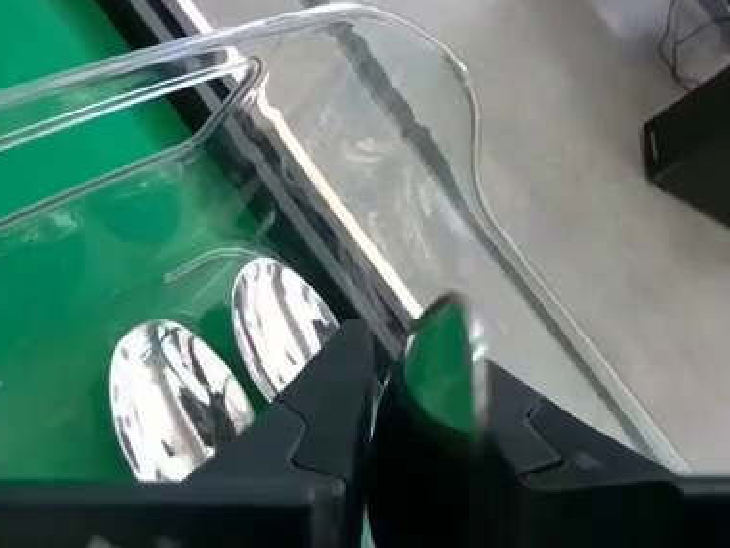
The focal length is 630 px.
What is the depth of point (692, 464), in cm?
158.2
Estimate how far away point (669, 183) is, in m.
2.045
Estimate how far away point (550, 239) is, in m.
1.691
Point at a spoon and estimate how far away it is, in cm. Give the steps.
Position in the image: (181, 410)
Opposite edges: (118, 436), (218, 355)
Size in pixels = sqrt((218 - 118)^2 + (436 - 355)^2) = 129 px
True size ≈ 3.6 cm
Distance = focal length * true size / size in pixels = 630 * 3.6 / 129 = 17.6 cm
